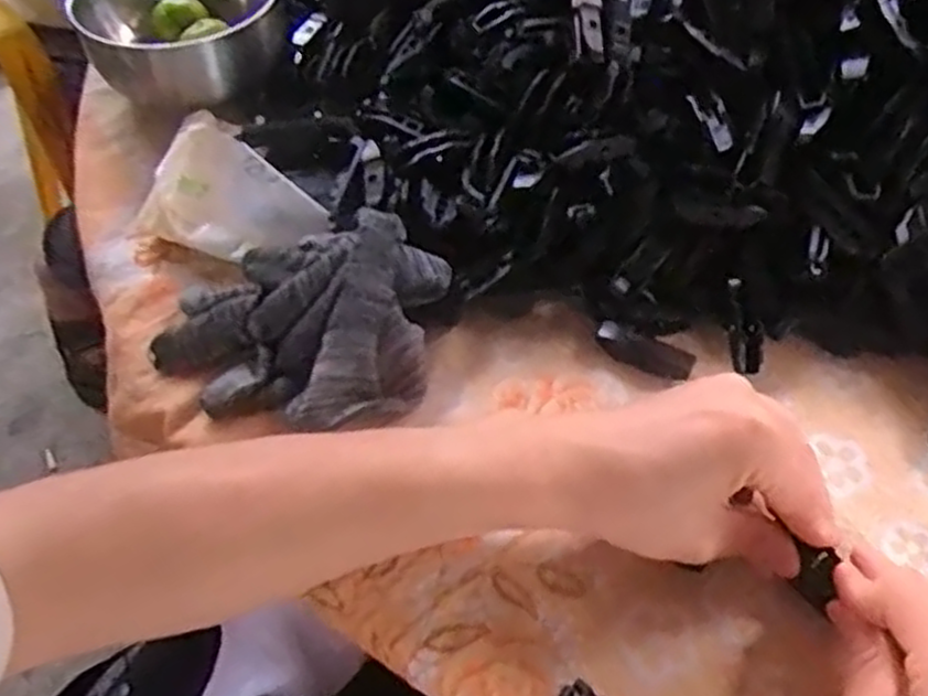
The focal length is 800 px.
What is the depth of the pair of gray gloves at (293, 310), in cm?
40.6
